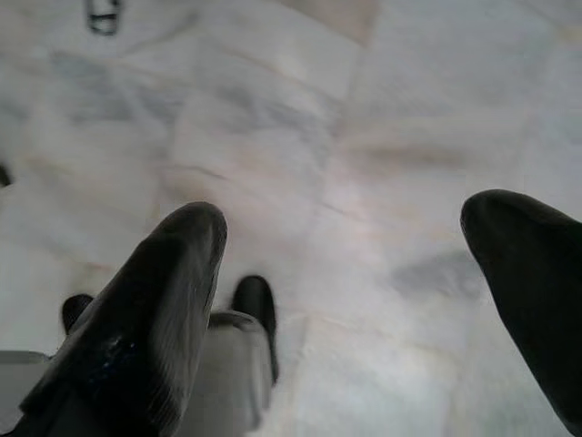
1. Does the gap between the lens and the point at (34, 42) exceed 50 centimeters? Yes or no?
Yes.
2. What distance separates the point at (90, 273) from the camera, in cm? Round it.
Roughly 65 centimeters.
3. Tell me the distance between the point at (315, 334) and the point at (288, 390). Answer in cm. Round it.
Roughly 10 centimeters.
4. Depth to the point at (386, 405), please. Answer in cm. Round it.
Roughly 63 centimeters.
